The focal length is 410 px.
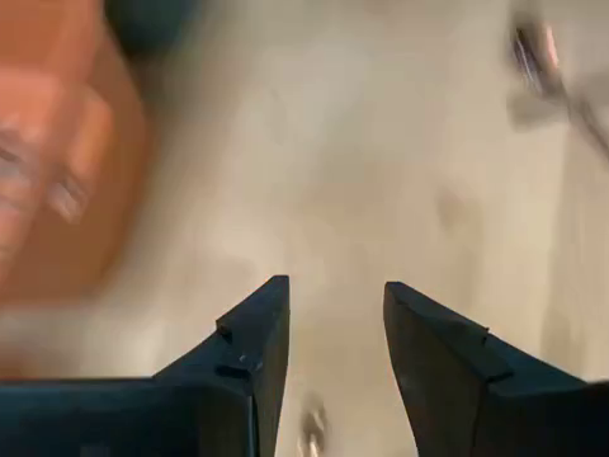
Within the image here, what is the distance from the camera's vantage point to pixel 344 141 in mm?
283

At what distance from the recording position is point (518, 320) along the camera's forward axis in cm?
25.3

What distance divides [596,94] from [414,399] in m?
0.300

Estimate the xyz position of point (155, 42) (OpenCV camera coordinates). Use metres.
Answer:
(-0.102, -0.128, 0.282)

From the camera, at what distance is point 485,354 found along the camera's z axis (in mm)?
67

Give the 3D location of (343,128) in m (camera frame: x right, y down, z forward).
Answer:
(0.027, -0.069, 0.286)

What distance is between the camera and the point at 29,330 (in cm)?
25.9

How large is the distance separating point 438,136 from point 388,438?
7.73 inches

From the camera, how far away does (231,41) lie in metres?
0.305

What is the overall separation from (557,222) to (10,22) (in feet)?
1.205

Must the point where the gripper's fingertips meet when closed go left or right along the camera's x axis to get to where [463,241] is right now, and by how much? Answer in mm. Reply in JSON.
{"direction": "right", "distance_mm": 92}

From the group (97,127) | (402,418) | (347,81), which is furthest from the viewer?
(347,81)

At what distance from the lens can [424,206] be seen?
0.271 m

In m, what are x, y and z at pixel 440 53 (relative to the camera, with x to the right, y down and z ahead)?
(0.099, -0.126, 0.296)

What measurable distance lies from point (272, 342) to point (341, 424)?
7.58 inches

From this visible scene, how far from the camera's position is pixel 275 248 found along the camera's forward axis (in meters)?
0.268

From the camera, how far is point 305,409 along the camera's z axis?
244mm

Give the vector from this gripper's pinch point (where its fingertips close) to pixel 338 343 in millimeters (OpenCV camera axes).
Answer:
(10, 51, 144)

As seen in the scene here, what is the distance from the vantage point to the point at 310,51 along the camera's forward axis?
0.985ft

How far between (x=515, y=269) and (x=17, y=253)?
0.267m

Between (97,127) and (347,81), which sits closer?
(97,127)

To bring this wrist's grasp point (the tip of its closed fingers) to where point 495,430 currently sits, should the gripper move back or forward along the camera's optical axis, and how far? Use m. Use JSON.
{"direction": "back", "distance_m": 0.053}

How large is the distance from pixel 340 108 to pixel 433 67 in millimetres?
74

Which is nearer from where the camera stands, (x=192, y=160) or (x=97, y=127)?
(x=97, y=127)

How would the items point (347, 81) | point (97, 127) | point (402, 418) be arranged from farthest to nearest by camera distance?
point (347, 81)
point (402, 418)
point (97, 127)

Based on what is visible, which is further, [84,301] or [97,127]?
[84,301]

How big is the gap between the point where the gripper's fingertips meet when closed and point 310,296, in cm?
15.3
